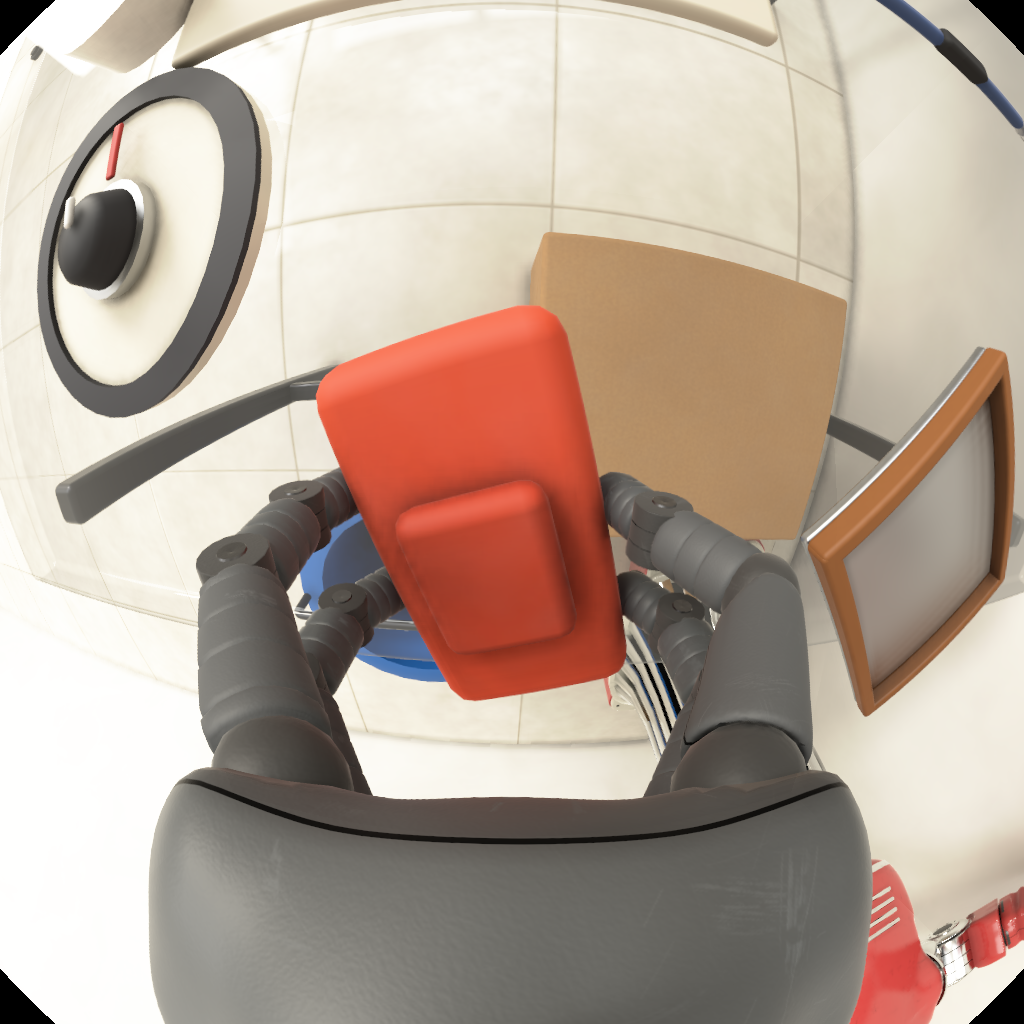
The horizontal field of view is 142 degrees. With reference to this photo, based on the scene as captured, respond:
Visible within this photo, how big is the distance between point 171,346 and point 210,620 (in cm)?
13.6

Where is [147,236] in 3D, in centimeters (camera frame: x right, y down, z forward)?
(-14.9, -11.2, 9.4)

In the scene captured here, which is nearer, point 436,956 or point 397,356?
point 436,956

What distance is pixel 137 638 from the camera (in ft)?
4.192

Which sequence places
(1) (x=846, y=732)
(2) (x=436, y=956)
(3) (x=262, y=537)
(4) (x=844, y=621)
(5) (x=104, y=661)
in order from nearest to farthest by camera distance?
(2) (x=436, y=956) → (3) (x=262, y=537) → (4) (x=844, y=621) → (1) (x=846, y=732) → (5) (x=104, y=661)

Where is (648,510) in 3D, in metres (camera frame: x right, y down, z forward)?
(0.034, 0.000, 0.098)

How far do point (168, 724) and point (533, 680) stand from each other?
2.075 m

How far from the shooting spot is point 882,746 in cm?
56.2

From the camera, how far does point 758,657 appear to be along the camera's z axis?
0.051 meters

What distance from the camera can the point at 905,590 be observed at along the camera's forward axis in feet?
0.583

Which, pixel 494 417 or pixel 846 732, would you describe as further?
pixel 846 732

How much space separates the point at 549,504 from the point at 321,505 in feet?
0.200

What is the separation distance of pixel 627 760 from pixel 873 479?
5.156ft

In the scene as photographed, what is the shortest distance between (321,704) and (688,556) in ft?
0.260

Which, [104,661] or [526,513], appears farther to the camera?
[104,661]

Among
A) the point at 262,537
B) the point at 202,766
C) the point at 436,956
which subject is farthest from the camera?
the point at 202,766

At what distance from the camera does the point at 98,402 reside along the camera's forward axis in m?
0.123

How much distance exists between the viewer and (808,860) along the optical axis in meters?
0.020

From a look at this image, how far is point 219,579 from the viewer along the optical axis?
0.064m

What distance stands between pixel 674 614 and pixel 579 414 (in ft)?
0.221

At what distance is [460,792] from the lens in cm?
122.5

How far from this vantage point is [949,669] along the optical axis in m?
0.436

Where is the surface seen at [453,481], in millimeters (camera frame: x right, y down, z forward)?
(-15, -8, 105)
